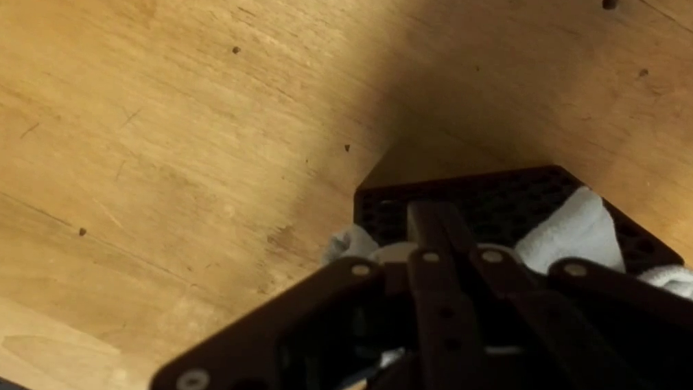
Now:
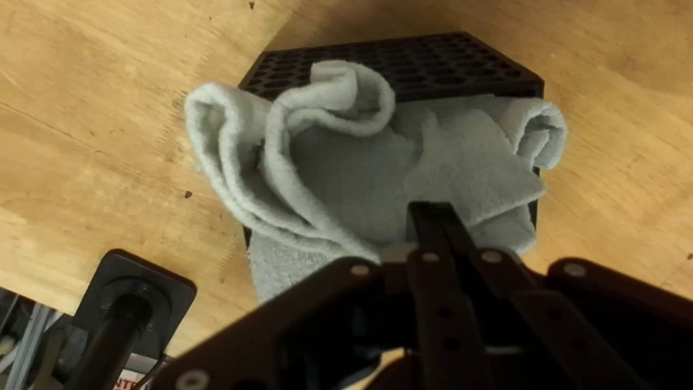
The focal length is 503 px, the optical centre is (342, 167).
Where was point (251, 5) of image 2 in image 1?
[347, 147]
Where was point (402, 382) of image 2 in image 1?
on the gripper
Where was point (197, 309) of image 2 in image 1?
out of view
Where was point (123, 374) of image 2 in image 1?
out of view
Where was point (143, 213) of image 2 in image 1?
hidden
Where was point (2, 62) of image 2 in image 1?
[109, 206]
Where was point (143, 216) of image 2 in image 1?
hidden
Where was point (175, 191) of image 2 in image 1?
hidden
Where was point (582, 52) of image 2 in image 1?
[679, 180]
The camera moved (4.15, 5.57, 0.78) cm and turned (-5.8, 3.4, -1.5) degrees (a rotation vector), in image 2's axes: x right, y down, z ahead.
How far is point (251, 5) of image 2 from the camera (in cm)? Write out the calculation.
Match in image 1: (347, 147)
Lens distortion: small
Corrected for the turn = (347, 147) rotated by (5.8, -3.4, 1.5) degrees = (318, 95)
Disparity in y = 95 - 5 = 90 px
Pixels from centre = 95 - 167 = -72 px
Depth = (focal length · move down - pixels from centre · move ahead) / disparity = (503 · 5.57 - (-72) · 0.78) / 90 = (2801.71 - (-56.16)) / 90 = 2857.87 / 90 = 31.8 cm
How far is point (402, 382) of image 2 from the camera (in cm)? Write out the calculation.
Match in image 1: it moves with the camera, so can't triangulate
Estimated depth ≈ 8.8 cm
